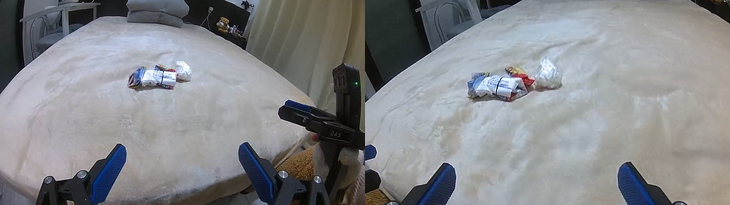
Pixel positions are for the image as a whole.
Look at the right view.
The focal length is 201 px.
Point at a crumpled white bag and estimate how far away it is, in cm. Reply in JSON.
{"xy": [547, 78], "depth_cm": 34.9}
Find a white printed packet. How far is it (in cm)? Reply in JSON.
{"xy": [498, 86], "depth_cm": 34.5}
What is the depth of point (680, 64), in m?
0.345
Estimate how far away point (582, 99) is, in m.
0.312
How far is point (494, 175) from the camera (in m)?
0.248
